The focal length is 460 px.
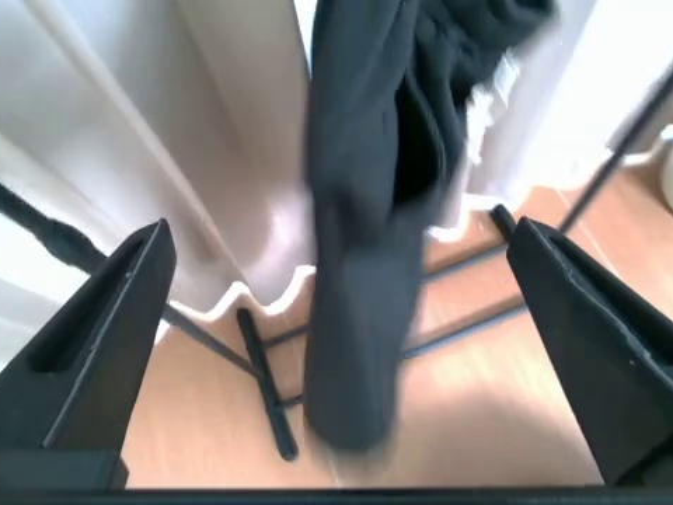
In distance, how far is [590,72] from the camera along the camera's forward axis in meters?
0.989

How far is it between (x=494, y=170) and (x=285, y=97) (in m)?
0.672

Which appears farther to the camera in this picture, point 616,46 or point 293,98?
point 616,46

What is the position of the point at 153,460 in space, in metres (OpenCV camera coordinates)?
(-0.472, 0.538, 1.153)

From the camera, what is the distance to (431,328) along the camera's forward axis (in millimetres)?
1209

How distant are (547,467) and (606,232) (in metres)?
0.631

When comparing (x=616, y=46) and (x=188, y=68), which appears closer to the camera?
(x=188, y=68)

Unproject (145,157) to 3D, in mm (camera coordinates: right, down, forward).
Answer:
(-295, -146, 690)

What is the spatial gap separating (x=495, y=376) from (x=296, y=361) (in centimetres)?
50.0

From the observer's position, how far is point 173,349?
128.3cm

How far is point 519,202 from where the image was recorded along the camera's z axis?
132.6 centimetres

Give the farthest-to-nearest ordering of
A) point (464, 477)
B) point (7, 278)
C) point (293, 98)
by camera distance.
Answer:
point (464, 477) → point (7, 278) → point (293, 98)

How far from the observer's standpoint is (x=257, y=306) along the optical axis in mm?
1293

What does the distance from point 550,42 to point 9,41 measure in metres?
0.804

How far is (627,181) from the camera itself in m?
1.317

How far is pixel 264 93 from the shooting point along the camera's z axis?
26.90 inches

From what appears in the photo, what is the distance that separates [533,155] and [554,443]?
66.3cm

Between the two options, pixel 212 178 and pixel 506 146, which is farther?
pixel 506 146

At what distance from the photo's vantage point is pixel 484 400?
1122mm

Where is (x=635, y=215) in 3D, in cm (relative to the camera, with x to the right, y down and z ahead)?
(80.5, -10.0, 127.4)

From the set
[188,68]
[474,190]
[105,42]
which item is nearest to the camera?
[105,42]

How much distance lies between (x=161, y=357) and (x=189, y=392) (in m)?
0.137

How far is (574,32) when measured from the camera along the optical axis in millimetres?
774
